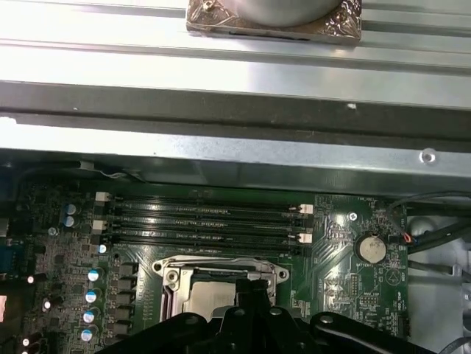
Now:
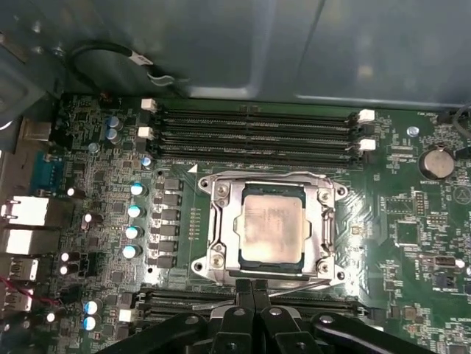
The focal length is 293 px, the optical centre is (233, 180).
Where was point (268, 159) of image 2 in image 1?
[217, 246]
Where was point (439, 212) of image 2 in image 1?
[371, 293]
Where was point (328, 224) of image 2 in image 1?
hidden
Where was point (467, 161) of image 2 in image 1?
[400, 245]
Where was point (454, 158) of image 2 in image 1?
[388, 242]
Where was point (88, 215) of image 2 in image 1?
[48, 302]
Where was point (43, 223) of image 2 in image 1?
[1, 320]
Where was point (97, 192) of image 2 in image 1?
[57, 274]
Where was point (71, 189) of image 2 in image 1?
[31, 277]
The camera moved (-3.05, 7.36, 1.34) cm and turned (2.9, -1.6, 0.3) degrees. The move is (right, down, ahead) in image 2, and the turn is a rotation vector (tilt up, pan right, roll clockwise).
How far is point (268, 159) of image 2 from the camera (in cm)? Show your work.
Match in image 1: (217, 246)
Lens distortion: small
Corrected for the turn = (217, 246) rotated by (-2.9, 1.6, -0.3) degrees = (225, 262)
Parallax in y = 262 − 159 = 103 px
Pixels from centre = 262 − 180 = 82 px
Depth = (focal length × move down − pixels from centre × move ahead) / parallax = (293 × 7.36 − 82 × 1.34) / 103 = (2156.48 − 109.88) / 103 = 2046.6 / 103 = 19.9 cm
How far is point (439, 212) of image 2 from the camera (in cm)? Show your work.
Match in image 1: (371, 293)
Lens distortion: small
Corrected for the turn = (371, 293) rotated by (-2.9, 1.6, -0.3) degrees = (385, 311)
Parallax in y = 311 − 212 = 99 px
Pixels from centre = 311 − 180 = 131 px
Depth = (focal length × move down − pixels from centre × move ahead) / parallax = (293 × 7.36 − 131 × 1.34) / 99 = (2156.48 − 175.54) / 99 = 1980.94 / 99 = 20.0 cm
